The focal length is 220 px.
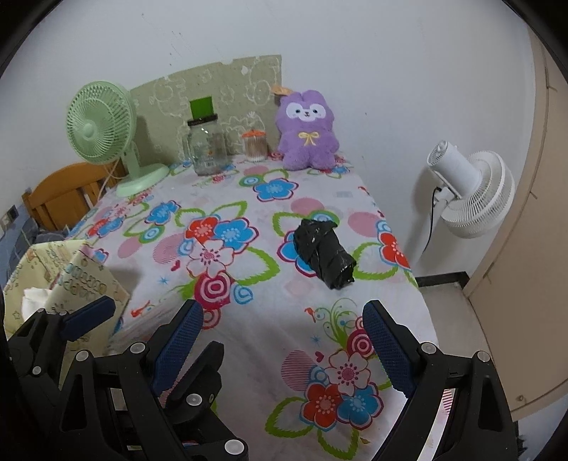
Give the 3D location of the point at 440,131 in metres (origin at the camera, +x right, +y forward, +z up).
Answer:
(0.509, 0.498, 0.358)

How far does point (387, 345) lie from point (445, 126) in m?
0.755

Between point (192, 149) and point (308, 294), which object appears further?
point (192, 149)

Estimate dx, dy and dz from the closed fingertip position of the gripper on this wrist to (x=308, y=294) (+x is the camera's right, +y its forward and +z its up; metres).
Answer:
(0.027, 0.096, -0.017)

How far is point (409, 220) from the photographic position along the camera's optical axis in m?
0.730

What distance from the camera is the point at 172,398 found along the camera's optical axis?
66 millimetres

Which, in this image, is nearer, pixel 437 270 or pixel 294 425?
pixel 294 425

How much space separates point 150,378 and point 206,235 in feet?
0.872

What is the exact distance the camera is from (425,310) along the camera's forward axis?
19.4 cm

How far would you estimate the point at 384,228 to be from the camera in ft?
0.990

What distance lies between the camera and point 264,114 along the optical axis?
1.694 feet

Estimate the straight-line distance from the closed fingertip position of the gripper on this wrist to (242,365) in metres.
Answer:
0.090

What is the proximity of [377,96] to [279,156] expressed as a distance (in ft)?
1.094

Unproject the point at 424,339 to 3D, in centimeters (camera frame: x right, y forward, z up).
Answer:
(14.2, 16.9, -9.7)

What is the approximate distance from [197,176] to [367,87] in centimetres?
51.1

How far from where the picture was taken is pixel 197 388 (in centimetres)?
7.6

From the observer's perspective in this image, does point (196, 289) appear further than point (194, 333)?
Yes

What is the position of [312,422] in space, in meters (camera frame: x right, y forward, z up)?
(0.024, 0.127, -0.141)

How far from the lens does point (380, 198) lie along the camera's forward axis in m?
0.677

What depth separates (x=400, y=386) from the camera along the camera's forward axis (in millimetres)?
63

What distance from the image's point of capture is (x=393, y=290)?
0.718 feet

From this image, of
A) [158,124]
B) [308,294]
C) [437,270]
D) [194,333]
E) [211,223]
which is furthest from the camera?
[437,270]

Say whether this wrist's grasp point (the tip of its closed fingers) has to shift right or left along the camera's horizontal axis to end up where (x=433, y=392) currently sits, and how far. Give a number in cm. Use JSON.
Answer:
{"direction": "right", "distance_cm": 4.7}

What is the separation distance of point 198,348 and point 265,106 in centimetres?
56.7

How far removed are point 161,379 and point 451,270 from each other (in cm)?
132.9

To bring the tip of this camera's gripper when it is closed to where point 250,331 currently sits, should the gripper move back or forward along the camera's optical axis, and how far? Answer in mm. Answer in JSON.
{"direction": "forward", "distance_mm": 66}

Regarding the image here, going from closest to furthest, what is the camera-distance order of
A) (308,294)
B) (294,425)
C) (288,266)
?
(294,425) → (308,294) → (288,266)
